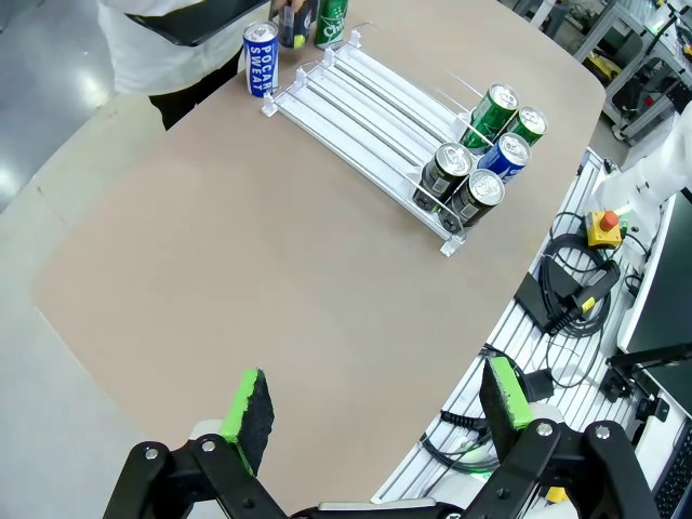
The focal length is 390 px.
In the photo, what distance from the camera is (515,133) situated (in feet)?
1.71

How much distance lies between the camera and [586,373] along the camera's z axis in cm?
71.9

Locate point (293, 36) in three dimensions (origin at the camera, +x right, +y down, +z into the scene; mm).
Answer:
(-84, -371, 560)

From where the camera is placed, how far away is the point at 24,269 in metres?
1.27

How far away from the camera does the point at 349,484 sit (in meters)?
0.47

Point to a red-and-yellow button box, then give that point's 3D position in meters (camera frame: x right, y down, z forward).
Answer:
(604, 226), at (0.571, -0.084, 0.729)

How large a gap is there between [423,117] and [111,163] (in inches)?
56.10

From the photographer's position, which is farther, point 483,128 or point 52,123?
point 52,123

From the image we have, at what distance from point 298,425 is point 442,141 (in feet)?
1.64

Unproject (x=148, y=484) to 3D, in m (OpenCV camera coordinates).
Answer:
(-0.052, 0.058, 0.083)

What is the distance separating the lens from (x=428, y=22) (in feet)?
2.38

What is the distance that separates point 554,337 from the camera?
0.72 m

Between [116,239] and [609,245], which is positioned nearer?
[116,239]

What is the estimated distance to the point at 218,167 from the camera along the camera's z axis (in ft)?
1.85

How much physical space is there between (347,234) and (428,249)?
0.407 feet

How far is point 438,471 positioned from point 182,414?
1.466 ft

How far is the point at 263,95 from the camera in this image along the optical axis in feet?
1.99

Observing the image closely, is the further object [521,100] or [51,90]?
[51,90]
